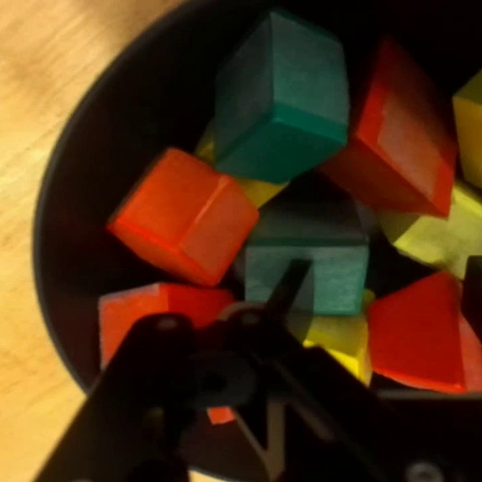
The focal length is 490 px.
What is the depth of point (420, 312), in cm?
16.8
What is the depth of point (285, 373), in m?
0.103
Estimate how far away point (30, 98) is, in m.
0.165
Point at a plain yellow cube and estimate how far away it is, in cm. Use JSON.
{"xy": [259, 189], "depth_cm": 14.9}
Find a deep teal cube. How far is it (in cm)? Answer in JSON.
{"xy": [283, 98], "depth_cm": 11.9}
